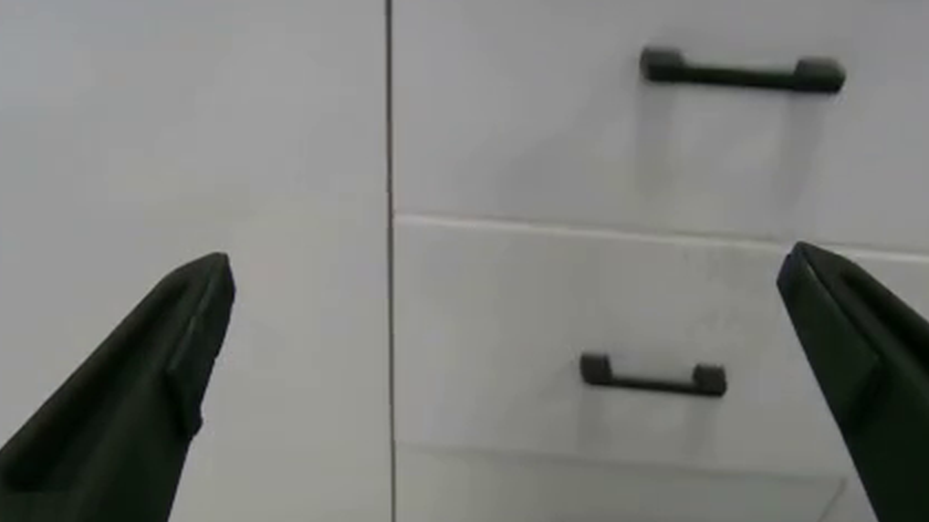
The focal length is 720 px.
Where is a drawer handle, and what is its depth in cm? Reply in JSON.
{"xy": [819, 74], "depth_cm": 35.9}
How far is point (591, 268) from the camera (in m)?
0.46
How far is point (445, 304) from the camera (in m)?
0.48
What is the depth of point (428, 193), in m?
0.43
